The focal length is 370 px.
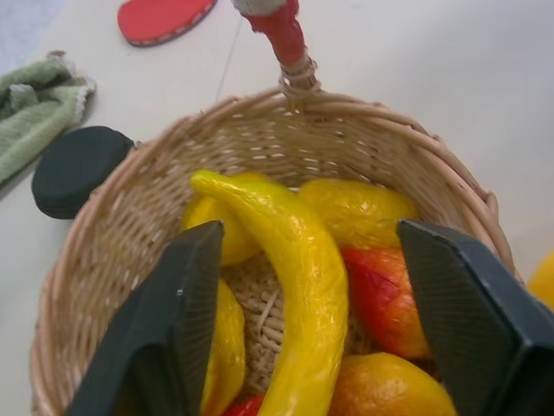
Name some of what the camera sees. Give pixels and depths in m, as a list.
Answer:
- banana (299, 304): 0.164 m

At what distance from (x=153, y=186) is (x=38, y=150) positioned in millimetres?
272

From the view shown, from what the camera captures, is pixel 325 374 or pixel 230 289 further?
pixel 230 289

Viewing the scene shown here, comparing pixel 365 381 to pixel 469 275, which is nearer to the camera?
pixel 469 275

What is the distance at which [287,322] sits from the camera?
0.166 metres

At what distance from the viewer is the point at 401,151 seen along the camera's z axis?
0.630 ft

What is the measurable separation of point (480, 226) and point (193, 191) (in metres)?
0.168

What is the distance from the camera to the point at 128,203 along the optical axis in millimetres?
224

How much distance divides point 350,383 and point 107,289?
0.142 m

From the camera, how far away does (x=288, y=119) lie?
22.0 centimetres

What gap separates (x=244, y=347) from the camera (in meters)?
0.218

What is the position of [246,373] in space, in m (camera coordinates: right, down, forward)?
(-0.018, 0.095, 0.208)

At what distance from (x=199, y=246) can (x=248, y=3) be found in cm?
11.4

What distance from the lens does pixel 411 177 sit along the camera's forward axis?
0.198 meters

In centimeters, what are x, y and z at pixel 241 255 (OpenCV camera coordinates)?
(-2.3, 3.0, 23.1)

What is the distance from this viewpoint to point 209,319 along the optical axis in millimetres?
81

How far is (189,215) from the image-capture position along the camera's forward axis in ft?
0.784

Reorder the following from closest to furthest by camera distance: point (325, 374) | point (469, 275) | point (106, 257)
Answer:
1. point (469, 275)
2. point (325, 374)
3. point (106, 257)
